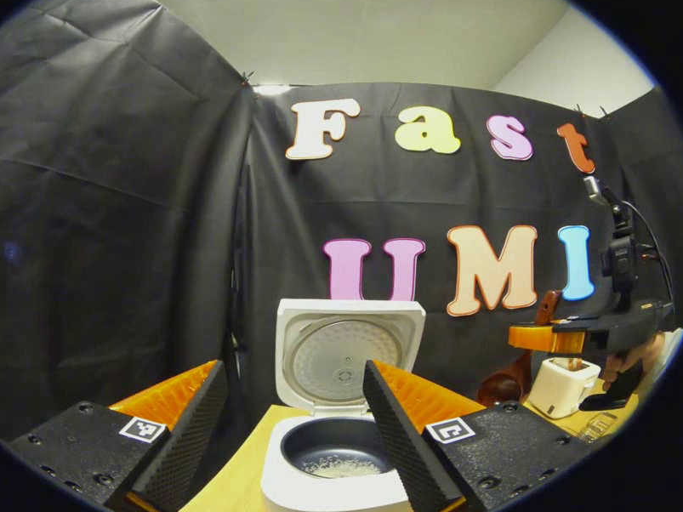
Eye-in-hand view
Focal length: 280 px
please estimate depth for pixel (401, 343)
In inches, please. Leave out the unit.

16.0

Is pixel (182, 67) located more distant from the camera compared to pixel (481, 369)? Yes or no?

No

What distance separates pixel (418, 287) from the camera? In inches, please. Leave out the unit.

29.2

